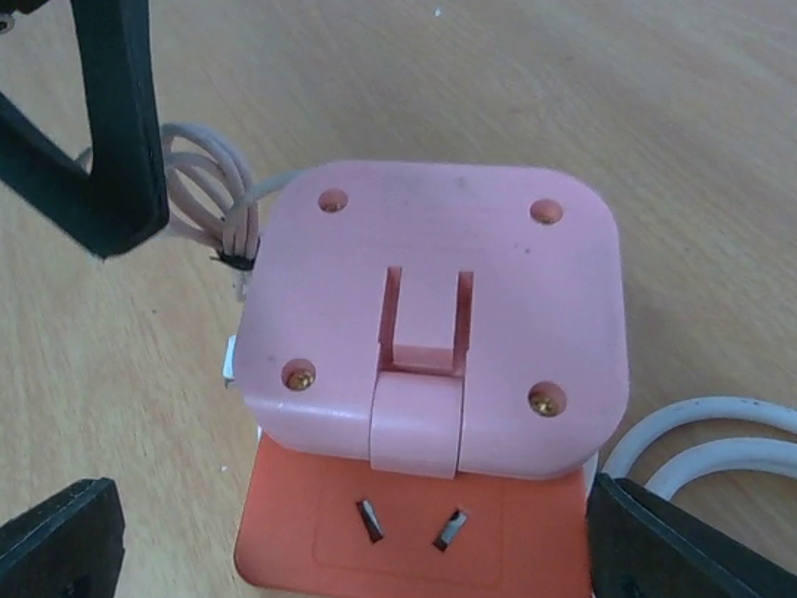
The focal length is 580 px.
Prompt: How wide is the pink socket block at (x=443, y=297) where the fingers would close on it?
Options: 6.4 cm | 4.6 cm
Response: 6.4 cm

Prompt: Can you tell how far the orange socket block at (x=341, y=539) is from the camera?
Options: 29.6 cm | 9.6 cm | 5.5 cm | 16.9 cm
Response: 9.6 cm

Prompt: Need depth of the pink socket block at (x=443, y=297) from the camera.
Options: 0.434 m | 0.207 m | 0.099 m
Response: 0.099 m

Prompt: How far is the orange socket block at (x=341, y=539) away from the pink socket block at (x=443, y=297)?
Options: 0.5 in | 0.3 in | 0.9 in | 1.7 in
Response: 1.7 in

